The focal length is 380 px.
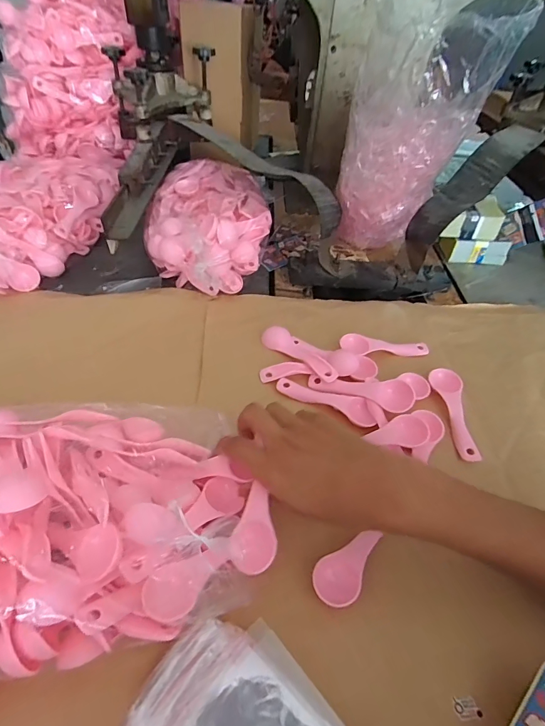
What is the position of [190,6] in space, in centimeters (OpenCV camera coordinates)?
(-13.1, -56.9, 60.6)

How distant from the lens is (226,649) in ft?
0.849

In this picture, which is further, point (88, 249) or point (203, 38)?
point (203, 38)

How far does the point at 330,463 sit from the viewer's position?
0.267 m

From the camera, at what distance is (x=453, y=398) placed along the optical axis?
0.411 meters

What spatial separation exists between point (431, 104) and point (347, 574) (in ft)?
1.517

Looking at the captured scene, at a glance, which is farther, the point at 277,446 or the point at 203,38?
the point at 203,38

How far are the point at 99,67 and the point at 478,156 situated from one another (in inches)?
25.71

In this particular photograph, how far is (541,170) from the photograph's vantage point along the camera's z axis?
2.261 feet

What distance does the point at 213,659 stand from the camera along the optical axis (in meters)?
0.255

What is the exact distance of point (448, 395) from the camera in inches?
16.32

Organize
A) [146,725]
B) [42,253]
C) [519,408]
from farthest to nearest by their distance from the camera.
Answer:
[42,253] → [519,408] → [146,725]

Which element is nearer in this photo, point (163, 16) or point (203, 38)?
point (163, 16)

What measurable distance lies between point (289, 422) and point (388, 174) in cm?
34.4

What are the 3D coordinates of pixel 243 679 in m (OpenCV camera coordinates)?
(-0.019, 0.206, 0.248)

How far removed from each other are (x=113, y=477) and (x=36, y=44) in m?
0.783

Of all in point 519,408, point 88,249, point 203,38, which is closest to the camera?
point 519,408

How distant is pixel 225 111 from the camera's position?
69.5 centimetres

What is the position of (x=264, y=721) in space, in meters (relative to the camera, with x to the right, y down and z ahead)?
(-0.005, 0.223, 0.236)

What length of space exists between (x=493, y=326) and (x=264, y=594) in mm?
433

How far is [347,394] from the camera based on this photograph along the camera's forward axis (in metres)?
0.409

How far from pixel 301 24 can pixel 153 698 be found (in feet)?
2.956

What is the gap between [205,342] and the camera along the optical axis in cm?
46.3
